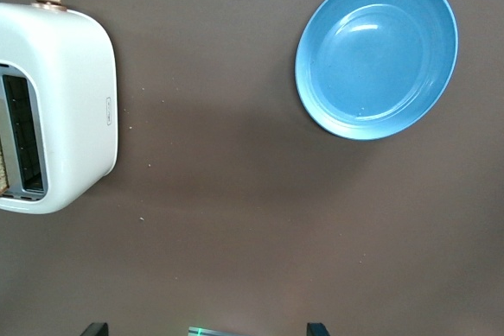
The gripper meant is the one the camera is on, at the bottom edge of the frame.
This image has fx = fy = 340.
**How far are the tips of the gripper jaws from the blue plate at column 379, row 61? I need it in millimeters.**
Approximately 427mm.

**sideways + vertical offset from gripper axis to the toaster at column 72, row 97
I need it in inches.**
You'd move 6.4in left and 6.3in up.

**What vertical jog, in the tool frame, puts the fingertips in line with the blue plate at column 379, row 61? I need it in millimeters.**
You'd move 225mm up.

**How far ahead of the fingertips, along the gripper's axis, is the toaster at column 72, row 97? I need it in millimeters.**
Looks like 211mm.

